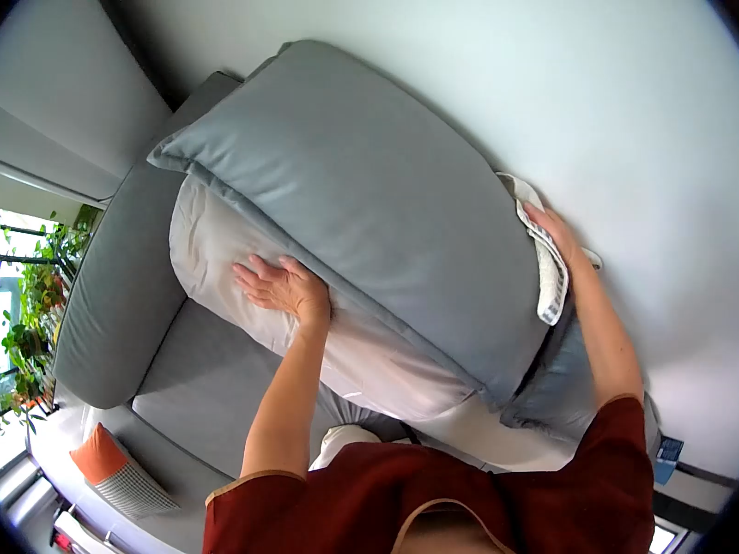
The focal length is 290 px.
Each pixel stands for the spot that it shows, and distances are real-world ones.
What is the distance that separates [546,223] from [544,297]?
9.5 cm

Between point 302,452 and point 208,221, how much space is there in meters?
0.35

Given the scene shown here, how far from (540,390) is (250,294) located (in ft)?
1.68

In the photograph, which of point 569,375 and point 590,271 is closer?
point 590,271

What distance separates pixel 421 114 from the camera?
0.30 m

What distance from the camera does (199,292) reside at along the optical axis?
0.47 metres

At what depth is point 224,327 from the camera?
690mm

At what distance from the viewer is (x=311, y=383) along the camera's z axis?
0.34 m

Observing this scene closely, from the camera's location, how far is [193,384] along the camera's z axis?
691 mm

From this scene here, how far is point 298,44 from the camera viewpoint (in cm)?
28.9

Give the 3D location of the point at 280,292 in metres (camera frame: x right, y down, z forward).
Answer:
(-0.136, 0.025, 0.425)

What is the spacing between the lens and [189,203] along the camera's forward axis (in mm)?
377

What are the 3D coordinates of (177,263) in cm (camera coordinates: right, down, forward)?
(-35.9, -2.2, 44.6)

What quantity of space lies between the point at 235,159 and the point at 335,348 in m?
0.33

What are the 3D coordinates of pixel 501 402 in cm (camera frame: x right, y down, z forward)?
(20.0, 19.1, 36.7)

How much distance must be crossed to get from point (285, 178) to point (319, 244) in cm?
7.8

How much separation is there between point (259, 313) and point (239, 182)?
25.8 cm

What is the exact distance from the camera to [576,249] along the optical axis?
30.0cm

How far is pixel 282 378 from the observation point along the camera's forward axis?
12.32 inches
